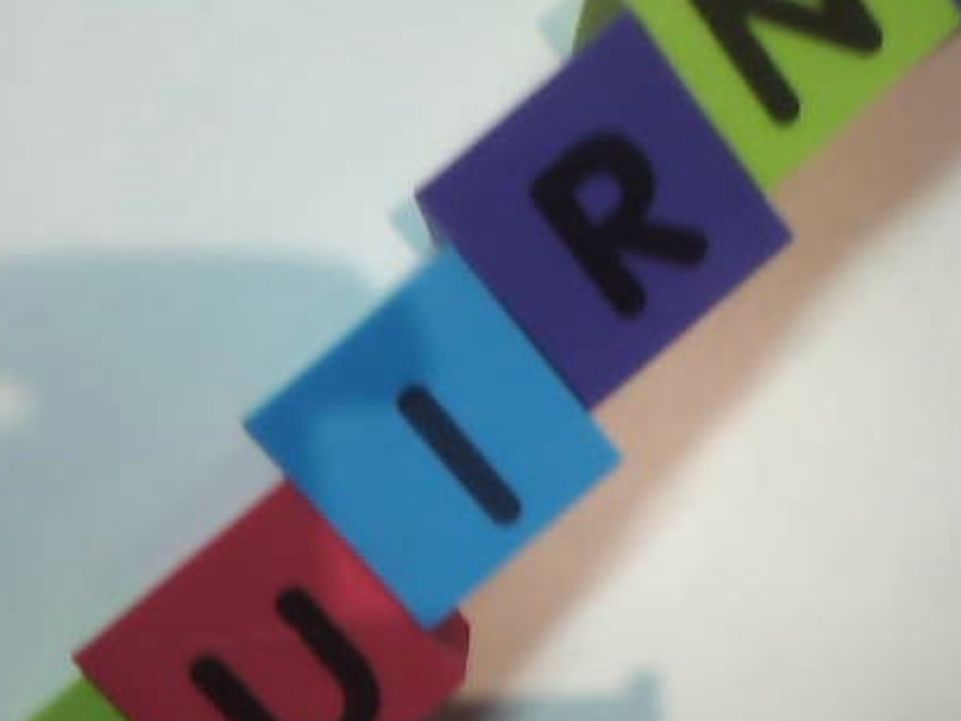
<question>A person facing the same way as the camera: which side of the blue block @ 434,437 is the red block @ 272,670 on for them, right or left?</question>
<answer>left</answer>
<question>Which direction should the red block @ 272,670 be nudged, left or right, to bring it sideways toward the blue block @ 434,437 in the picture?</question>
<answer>right</answer>
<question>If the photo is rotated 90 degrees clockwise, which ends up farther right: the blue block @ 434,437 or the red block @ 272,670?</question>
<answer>the blue block</answer>
